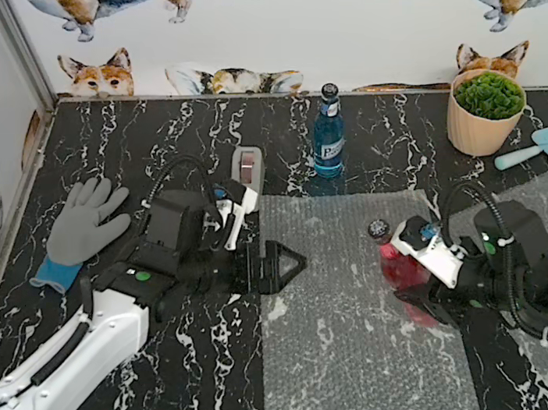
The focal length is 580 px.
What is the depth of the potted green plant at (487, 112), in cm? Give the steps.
Actual span ≈ 16.4 cm
Endpoints: (487, 68), (487, 155)
Apparent span = 155 - 68 = 87 px
Depth = focal length × actual span / apparent span = 580 × 16.4 / 87 = 109.3 cm
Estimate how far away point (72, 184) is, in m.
1.10
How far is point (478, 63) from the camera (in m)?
1.24
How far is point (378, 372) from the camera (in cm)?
86.8
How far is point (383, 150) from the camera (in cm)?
114.6
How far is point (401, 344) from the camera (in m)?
0.90
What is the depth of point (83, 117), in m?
1.21
